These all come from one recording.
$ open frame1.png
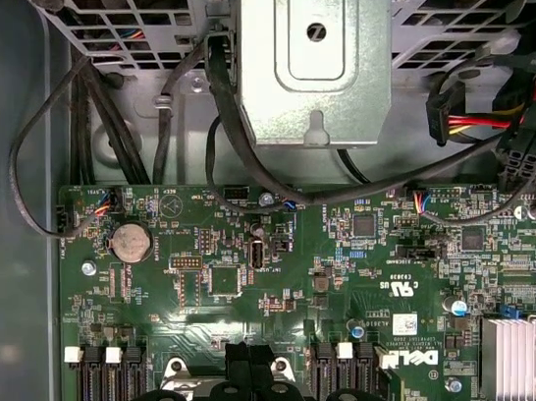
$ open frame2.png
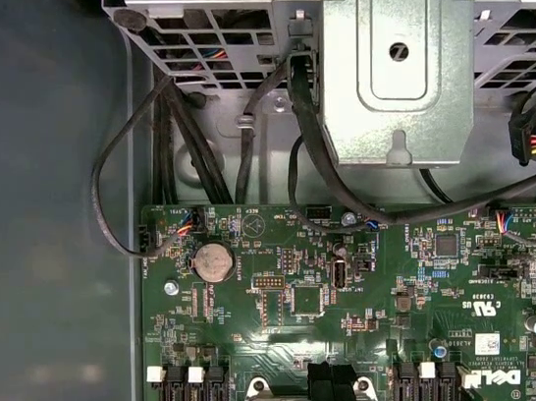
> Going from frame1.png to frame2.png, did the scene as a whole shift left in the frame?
No.
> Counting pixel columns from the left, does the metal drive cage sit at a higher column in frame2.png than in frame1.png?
Yes.
